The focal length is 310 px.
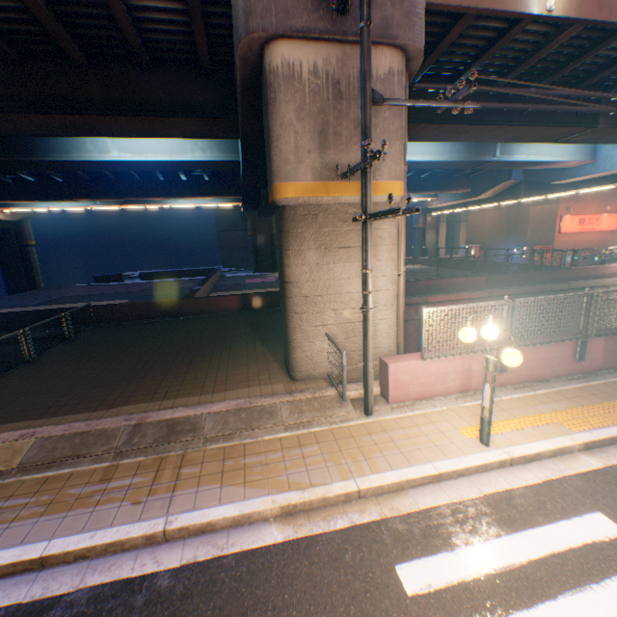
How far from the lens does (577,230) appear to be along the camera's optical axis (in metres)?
29.4

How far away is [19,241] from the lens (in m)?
32.2

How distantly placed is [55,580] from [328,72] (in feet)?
31.9

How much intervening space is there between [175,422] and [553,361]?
9172mm

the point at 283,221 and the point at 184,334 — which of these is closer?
the point at 283,221

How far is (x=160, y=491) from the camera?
492 centimetres

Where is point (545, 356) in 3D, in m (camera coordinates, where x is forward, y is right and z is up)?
(7.74, 5.94, -1.20)

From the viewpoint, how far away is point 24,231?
32.2 metres

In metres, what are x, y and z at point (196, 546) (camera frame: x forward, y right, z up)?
(4.20, -1.53, -3.23)

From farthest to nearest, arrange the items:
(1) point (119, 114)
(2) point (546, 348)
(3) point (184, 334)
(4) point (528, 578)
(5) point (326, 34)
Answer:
(3) point (184, 334) → (1) point (119, 114) → (2) point (546, 348) → (5) point (326, 34) → (4) point (528, 578)

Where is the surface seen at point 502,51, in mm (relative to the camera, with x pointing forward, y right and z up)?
(10156, 6395, 8458)

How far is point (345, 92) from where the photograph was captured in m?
6.90

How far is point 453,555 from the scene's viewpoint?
12.9 ft

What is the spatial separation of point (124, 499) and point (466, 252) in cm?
3136

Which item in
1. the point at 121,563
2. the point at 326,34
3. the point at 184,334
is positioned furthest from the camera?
the point at 184,334

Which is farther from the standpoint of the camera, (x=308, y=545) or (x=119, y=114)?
(x=119, y=114)

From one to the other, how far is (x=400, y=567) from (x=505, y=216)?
39278 mm

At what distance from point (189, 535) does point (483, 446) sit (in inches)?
198

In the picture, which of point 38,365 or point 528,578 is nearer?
point 528,578

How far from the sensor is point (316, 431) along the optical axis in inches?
247

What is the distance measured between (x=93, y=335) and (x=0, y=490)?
9.72 metres

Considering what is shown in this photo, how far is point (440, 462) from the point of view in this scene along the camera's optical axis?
5.25 metres

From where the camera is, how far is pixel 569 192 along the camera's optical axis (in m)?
23.0
